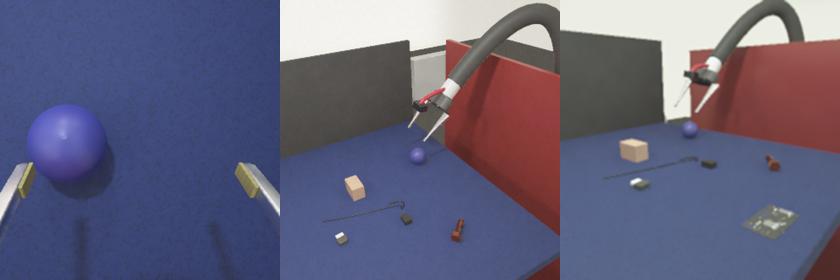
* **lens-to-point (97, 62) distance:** 0.206m
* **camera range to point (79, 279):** 0.174m
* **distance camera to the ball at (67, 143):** 0.134m
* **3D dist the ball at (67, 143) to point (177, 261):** 0.138m
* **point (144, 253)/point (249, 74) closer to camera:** point (144, 253)
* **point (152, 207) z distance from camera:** 0.196m
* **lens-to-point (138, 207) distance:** 0.193m
